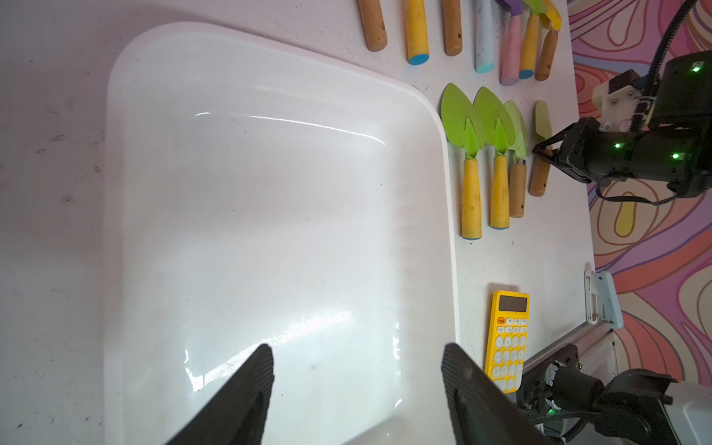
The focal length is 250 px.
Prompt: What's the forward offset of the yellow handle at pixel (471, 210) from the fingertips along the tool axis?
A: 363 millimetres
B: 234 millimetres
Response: B

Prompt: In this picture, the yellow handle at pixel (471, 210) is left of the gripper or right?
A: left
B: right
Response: B

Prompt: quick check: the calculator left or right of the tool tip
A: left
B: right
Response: B

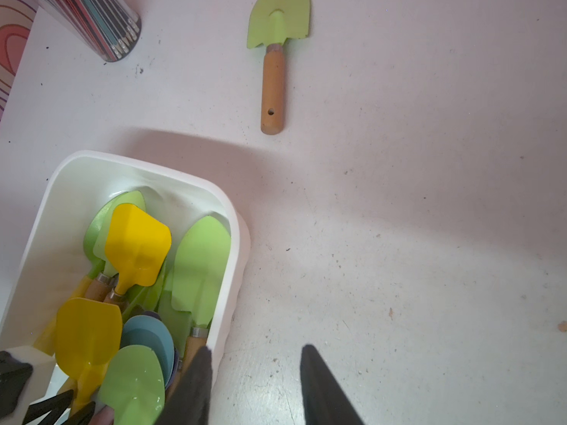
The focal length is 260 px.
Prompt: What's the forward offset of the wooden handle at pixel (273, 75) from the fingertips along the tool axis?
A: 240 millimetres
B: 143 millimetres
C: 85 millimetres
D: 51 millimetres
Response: A

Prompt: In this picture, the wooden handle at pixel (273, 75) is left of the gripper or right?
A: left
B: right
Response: B

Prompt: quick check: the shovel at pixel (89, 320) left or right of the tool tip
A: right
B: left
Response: B

